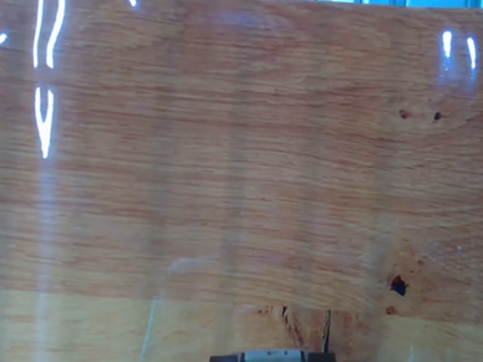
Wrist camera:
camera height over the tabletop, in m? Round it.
0.29 m
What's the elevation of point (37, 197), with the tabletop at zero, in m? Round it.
0.00 m
